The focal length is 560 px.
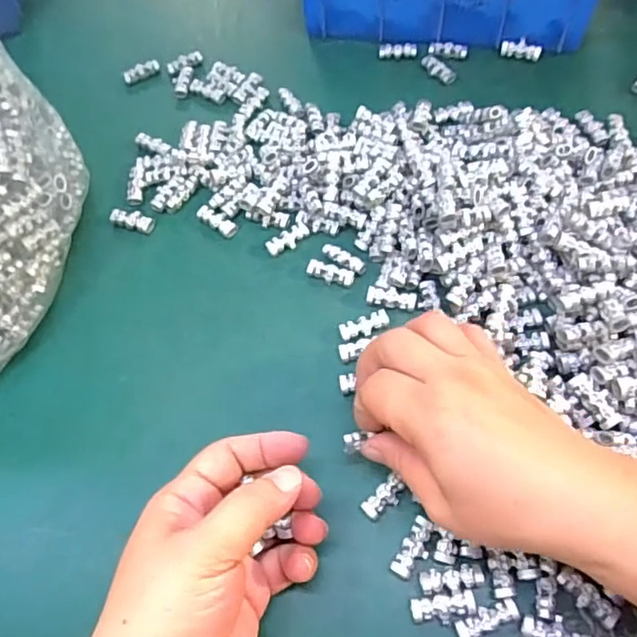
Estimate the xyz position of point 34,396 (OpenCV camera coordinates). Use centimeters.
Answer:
(-16.7, 4.6, 33.1)

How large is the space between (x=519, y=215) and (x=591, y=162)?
0.223 ft

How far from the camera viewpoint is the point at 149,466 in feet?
1.037

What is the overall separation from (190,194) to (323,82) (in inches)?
5.84

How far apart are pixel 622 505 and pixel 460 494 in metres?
0.059

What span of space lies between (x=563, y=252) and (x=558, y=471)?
0.162m

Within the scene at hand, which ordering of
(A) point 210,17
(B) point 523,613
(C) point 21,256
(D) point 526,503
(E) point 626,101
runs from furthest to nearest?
(A) point 210,17 > (E) point 626,101 > (C) point 21,256 > (B) point 523,613 > (D) point 526,503

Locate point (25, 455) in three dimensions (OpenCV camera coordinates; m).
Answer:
(-0.164, 0.077, 0.316)

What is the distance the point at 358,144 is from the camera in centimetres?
39.2

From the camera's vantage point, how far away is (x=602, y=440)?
0.287m

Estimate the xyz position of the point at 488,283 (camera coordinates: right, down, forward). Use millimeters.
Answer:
(100, -21, 333)

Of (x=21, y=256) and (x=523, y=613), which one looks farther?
(x=21, y=256)

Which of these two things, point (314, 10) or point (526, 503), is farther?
point (314, 10)

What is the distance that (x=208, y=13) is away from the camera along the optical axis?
1.626 feet

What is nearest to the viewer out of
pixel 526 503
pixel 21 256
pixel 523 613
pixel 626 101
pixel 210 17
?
pixel 526 503

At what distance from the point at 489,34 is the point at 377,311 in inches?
10.19

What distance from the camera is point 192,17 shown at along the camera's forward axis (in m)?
0.494

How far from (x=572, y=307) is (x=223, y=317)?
205 millimetres

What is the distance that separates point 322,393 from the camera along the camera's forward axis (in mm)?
326

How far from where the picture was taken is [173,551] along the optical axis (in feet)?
0.713

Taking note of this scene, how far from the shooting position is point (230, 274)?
0.369 metres

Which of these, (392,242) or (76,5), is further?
(76,5)

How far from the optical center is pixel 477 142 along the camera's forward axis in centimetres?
38.8
